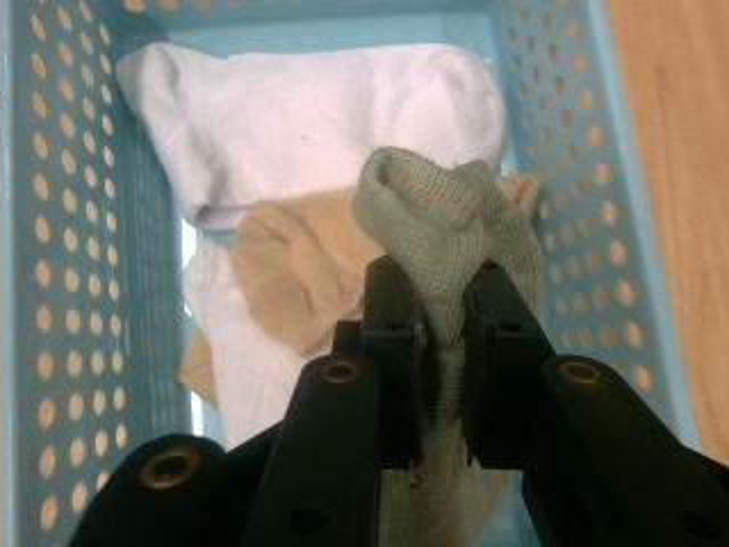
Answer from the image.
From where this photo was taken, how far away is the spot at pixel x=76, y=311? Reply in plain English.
The camera is separated from the spot at pixel x=76, y=311 by 0.182 metres.
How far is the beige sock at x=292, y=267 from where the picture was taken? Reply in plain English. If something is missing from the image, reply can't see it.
The camera sees the beige sock at x=292, y=267 at a depth of 0.216 metres.
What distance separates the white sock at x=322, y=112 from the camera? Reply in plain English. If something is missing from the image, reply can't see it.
The distance between the lens and the white sock at x=322, y=112 is 0.239 metres.
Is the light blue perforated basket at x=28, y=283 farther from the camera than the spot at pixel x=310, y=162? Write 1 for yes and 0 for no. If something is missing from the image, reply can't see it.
0
